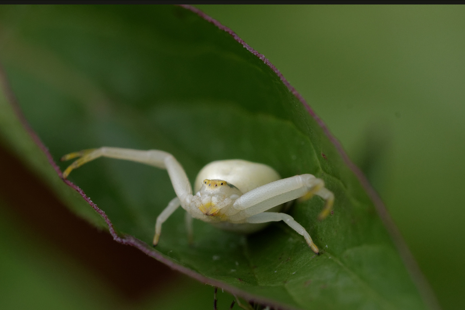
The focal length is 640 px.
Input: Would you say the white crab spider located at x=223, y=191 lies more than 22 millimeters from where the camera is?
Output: yes
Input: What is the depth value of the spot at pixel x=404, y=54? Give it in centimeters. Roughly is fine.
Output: 7
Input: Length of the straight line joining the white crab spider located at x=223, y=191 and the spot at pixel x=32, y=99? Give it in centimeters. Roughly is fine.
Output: 2
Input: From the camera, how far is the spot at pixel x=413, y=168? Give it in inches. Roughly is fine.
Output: 3
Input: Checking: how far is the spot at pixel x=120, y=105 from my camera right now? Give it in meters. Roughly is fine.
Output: 0.05
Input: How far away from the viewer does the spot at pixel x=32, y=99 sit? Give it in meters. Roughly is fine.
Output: 0.06
